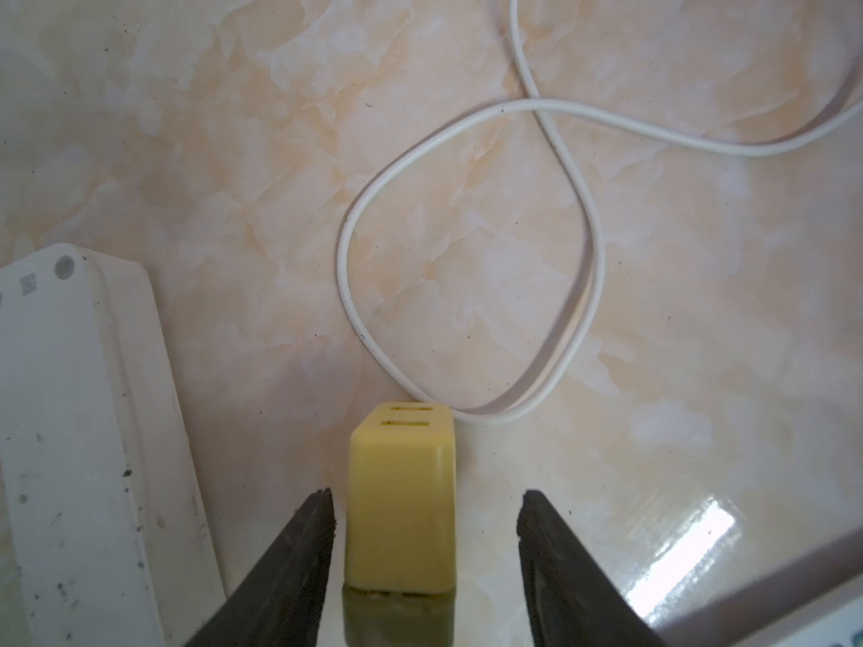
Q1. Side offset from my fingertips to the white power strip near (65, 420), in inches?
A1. About 4.0in left, I think.

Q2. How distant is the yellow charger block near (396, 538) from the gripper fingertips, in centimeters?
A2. Approximately 1.8cm.

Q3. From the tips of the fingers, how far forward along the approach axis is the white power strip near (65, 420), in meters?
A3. 0.017m more.

